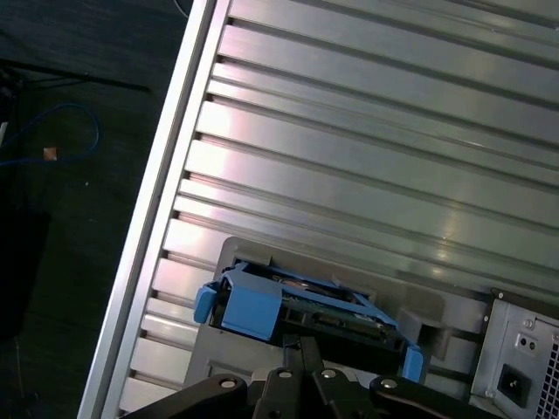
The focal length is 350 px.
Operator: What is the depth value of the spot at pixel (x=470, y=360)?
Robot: 13 inches
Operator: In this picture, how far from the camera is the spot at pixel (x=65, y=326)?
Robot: 45 inches
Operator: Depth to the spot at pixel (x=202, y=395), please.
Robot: 4 inches
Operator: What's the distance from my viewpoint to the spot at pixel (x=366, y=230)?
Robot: 13 inches
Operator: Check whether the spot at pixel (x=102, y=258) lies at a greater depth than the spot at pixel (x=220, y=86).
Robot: yes
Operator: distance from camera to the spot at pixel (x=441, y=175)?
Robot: 13 inches
